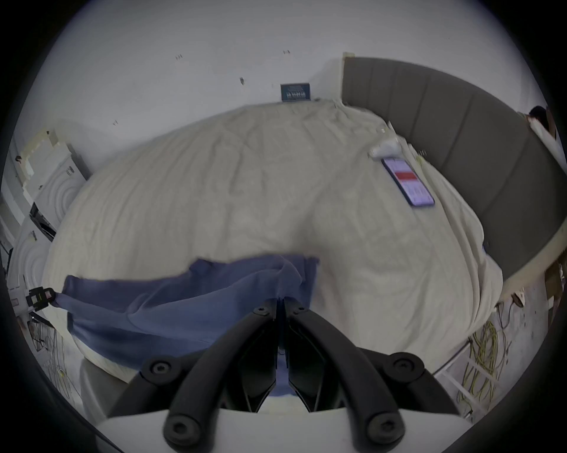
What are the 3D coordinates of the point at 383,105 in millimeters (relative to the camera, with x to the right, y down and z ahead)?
(378, -462, 450)

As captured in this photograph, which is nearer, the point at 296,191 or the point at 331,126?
the point at 296,191

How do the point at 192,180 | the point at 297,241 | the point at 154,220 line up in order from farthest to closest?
the point at 192,180 → the point at 154,220 → the point at 297,241

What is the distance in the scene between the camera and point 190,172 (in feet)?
1.335

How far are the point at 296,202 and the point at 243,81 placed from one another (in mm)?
933

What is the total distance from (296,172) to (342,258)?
8.49 inches

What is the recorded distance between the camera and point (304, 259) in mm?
241

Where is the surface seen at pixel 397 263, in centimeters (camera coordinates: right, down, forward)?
(18.1, 5.9, 22.3)

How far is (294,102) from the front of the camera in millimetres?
766

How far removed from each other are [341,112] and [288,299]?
2.447ft

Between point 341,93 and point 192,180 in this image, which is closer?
point 192,180

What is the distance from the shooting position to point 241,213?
30.4 cm

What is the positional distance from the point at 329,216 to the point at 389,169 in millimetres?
227

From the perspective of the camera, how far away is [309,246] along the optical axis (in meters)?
0.257

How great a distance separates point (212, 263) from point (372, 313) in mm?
249

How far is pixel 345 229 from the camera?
0.881 ft

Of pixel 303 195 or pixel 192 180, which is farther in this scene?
pixel 192 180

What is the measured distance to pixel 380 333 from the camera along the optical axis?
17.1 cm

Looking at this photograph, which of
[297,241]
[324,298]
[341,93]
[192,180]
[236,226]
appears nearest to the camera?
[324,298]

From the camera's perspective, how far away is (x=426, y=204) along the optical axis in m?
0.276

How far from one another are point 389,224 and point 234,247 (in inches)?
10.82

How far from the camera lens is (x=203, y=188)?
1.178ft

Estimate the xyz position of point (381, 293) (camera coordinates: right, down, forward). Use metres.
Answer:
(0.140, 0.096, 0.202)
